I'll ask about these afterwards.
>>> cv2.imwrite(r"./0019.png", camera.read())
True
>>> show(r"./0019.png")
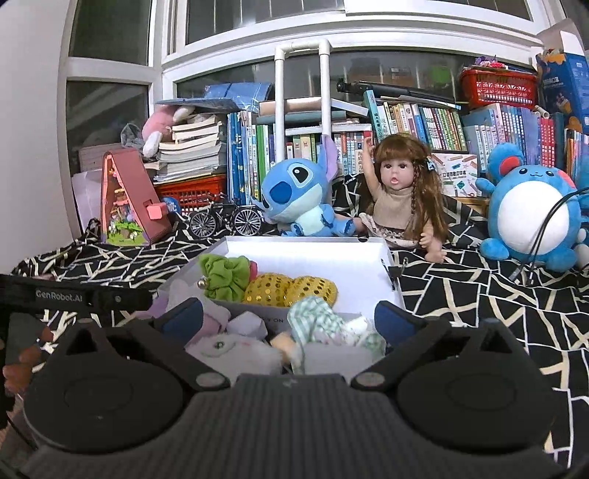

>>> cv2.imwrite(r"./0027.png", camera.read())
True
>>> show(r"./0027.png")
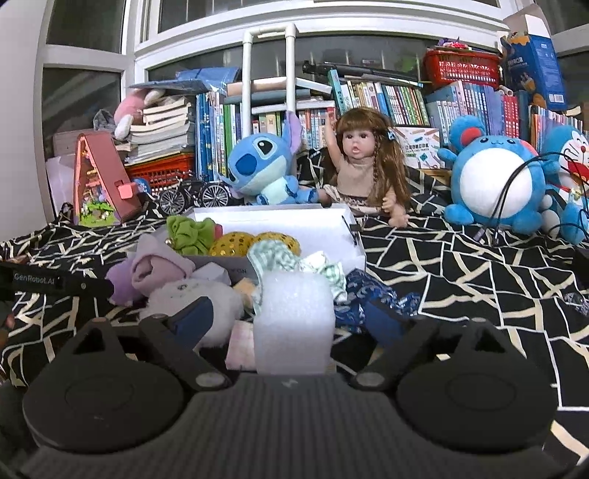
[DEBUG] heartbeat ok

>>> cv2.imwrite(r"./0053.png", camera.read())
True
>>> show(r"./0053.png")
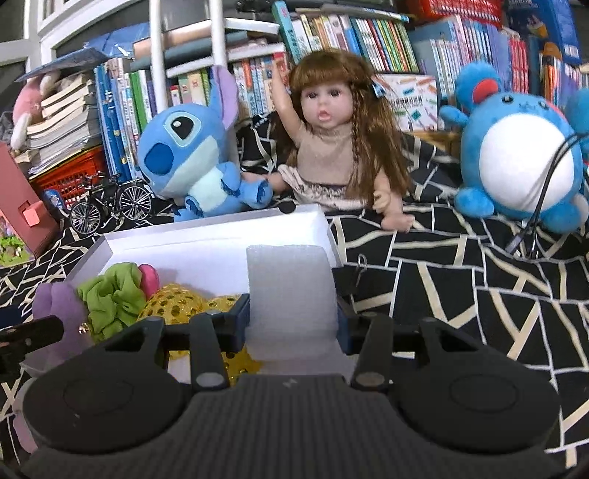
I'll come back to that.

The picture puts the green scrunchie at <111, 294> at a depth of 19.1 centimeters.
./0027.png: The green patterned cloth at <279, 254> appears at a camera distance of 22.5 centimeters.
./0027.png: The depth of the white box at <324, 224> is 47.1 centimeters.
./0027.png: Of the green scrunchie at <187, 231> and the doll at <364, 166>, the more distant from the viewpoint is the doll.
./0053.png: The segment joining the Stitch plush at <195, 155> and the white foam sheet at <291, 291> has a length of 25.8 centimeters.
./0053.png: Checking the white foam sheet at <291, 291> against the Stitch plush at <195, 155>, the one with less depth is the white foam sheet.
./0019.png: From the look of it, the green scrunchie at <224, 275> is 33.9 centimeters from the camera.
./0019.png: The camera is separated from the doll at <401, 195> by 48.7 centimeters.
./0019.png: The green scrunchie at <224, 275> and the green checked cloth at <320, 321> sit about 17.1 centimeters from each other.
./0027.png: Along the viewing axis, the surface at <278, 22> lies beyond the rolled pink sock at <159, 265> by 43.6 centimeters.
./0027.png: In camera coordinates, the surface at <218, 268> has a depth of 28.5 centimeters.
